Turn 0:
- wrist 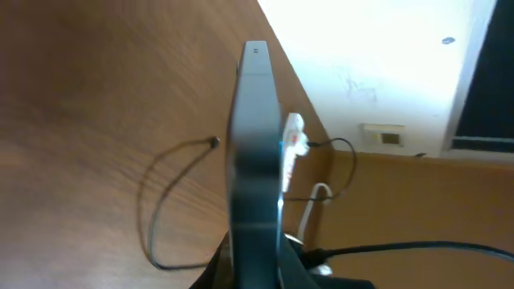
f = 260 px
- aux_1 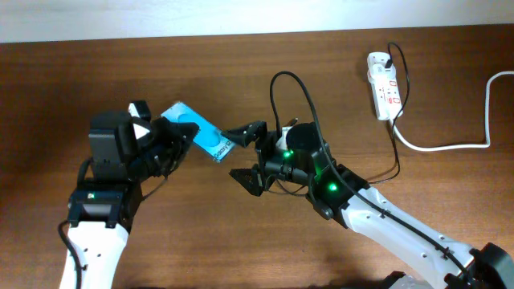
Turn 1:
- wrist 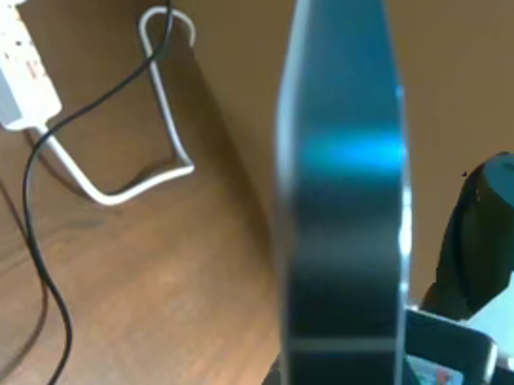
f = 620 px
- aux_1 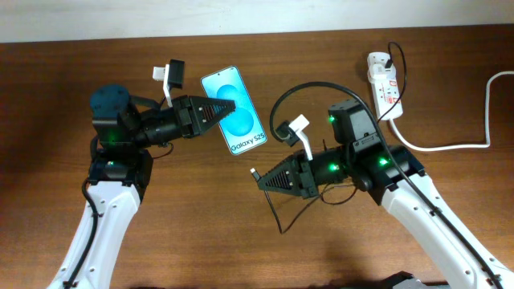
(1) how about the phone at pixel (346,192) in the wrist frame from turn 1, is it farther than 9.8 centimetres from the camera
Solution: No.
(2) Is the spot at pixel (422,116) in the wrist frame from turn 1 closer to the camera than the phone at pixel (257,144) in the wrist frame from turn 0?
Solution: No.
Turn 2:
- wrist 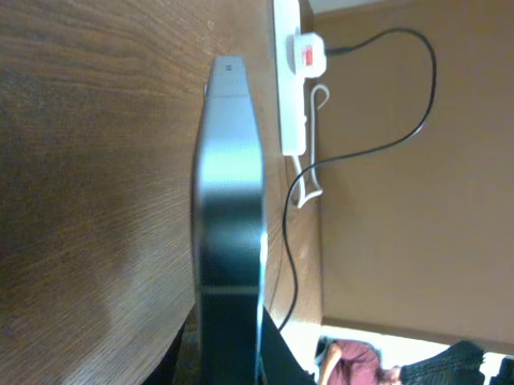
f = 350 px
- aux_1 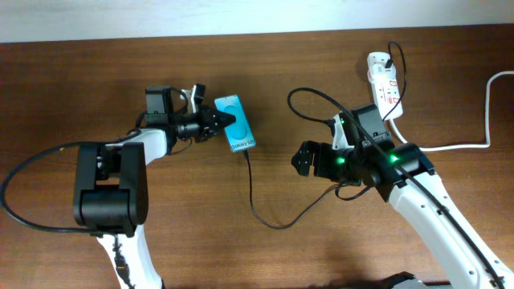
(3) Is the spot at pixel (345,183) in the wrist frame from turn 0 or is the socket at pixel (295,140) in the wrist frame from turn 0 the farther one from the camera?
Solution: The spot at pixel (345,183) in the wrist frame from turn 0.
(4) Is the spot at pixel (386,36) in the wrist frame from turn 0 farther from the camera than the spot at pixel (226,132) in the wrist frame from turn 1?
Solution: No.
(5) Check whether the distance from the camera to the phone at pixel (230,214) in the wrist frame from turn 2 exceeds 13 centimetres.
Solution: No.
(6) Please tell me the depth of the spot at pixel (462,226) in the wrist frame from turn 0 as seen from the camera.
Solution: 77 centimetres.
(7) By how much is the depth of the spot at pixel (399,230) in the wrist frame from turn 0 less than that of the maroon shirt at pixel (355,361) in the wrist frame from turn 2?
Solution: 110 centimetres.
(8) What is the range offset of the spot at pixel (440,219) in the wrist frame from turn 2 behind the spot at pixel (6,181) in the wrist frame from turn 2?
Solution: 74 centimetres.
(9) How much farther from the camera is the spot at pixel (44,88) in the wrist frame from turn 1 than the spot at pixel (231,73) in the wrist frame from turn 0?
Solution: 10 centimetres.
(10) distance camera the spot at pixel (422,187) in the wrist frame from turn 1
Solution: 88 centimetres.
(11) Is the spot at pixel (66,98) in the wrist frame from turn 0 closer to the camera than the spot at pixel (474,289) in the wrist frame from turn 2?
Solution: Yes.
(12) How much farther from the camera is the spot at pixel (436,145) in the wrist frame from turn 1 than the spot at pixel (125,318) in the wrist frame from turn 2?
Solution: 70 centimetres.
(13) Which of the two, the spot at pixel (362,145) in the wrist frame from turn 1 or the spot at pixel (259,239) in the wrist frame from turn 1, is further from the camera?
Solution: The spot at pixel (259,239) in the wrist frame from turn 1.
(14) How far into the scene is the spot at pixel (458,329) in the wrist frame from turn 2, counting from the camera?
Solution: 86 centimetres.
